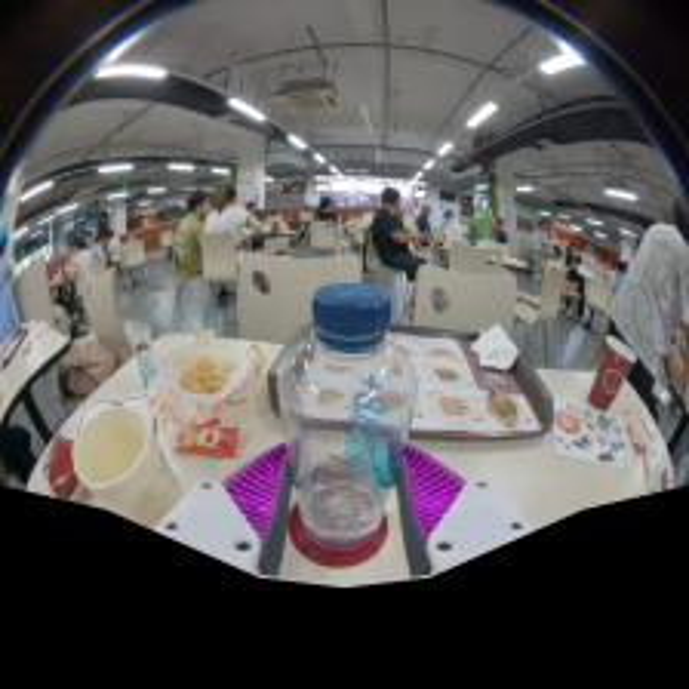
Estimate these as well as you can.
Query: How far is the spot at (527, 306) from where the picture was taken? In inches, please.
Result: 71.7 inches
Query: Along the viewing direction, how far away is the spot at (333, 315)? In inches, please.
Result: 3.3 inches
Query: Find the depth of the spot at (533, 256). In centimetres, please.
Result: 520.2 centimetres
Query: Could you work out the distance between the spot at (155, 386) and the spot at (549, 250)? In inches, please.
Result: 272.8 inches
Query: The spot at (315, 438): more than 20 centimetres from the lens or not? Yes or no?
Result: no
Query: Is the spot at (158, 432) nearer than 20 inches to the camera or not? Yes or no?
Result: yes
